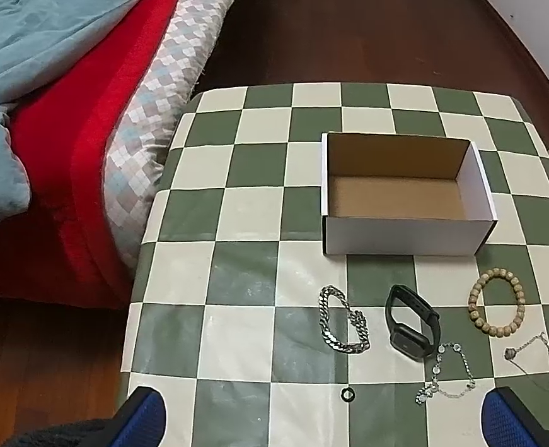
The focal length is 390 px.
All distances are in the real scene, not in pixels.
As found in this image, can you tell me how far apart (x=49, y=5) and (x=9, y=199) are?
531mm

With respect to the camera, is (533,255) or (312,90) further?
(312,90)

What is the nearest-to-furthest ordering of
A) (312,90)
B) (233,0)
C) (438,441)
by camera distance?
1. (438,441)
2. (312,90)
3. (233,0)

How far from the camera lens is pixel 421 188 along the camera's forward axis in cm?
45.5

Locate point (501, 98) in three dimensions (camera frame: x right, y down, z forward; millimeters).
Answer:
(377, -229, 557)

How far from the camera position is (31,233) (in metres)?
0.562

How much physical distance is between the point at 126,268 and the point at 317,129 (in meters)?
0.366

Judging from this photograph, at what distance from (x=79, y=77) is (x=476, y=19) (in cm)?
188.0

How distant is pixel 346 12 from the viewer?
1.661 meters

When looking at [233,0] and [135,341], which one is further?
[233,0]

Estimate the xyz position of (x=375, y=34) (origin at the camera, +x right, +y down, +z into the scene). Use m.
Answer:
(0.412, -0.839, 1.510)

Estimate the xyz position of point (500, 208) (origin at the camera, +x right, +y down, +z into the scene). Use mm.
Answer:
(282, -26, 429)

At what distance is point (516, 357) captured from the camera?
32.3cm

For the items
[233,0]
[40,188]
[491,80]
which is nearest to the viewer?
[40,188]

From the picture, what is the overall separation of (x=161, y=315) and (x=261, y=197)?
7.22 inches

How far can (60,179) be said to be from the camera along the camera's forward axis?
0.500m

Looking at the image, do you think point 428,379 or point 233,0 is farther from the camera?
point 233,0

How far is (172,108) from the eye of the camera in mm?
639

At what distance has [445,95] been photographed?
0.563 metres

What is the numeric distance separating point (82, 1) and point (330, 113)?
628mm

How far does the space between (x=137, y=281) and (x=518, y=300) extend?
43.2 cm

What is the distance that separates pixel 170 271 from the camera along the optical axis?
42.8 centimetres

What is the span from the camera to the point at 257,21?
1661mm
